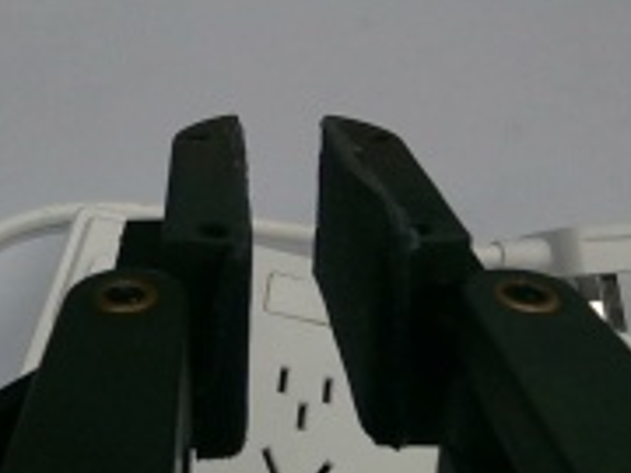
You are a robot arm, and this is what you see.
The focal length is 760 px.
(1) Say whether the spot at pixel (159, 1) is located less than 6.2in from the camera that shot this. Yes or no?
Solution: No.
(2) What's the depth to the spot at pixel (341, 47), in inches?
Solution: The spot at pixel (341, 47) sits about 13.2in away.
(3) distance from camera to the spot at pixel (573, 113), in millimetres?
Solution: Its depth is about 346mm.
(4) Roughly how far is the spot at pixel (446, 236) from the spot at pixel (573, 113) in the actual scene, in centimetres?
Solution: The distance is about 28.7cm.
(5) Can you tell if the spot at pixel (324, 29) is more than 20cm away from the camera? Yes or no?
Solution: Yes.
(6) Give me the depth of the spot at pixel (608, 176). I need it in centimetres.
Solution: 32.8cm from the camera.
